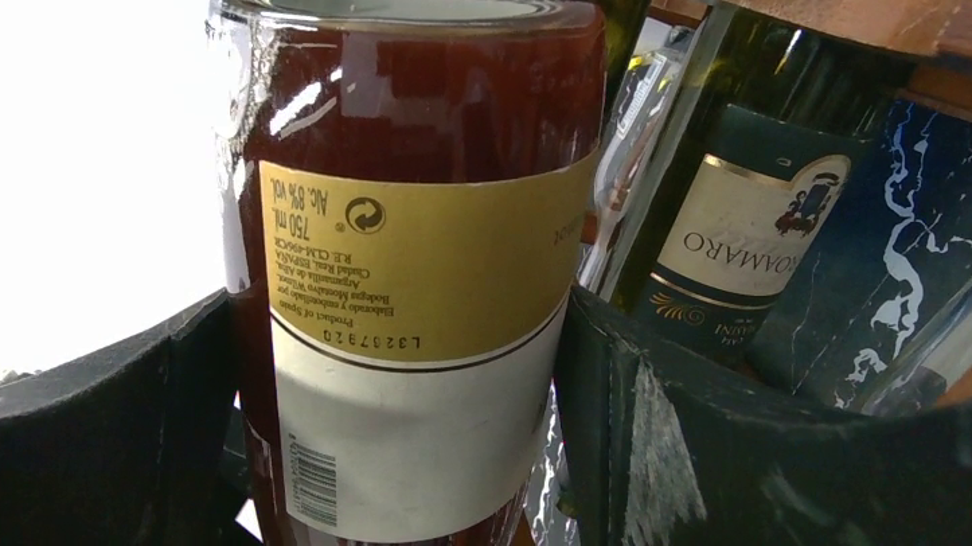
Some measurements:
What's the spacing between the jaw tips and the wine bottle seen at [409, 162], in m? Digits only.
0.073
